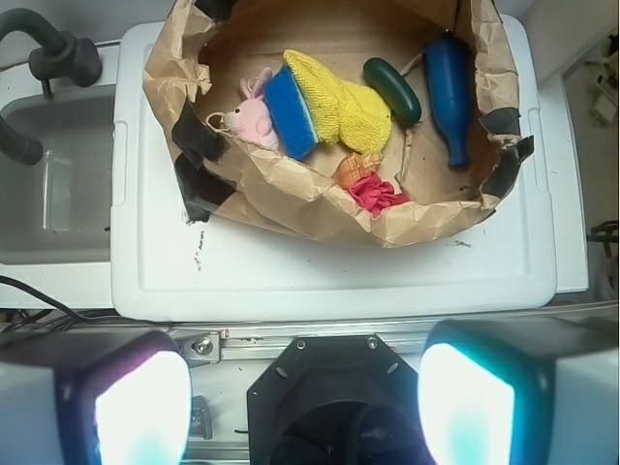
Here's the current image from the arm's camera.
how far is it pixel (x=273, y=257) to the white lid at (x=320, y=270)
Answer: About 1.7 inches
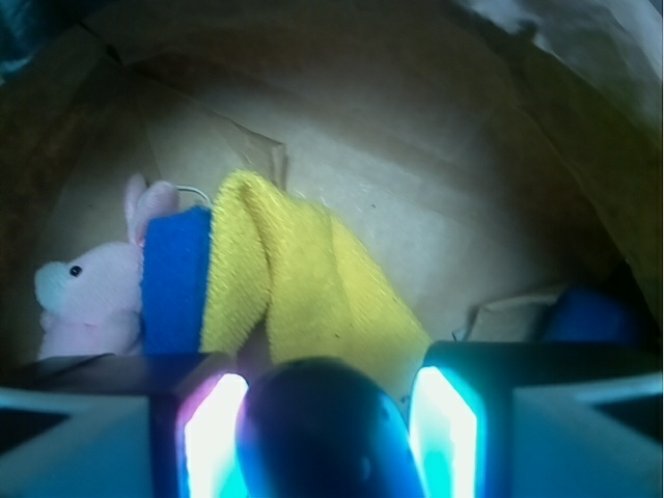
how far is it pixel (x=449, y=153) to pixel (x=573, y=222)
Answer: About 2.2 inches
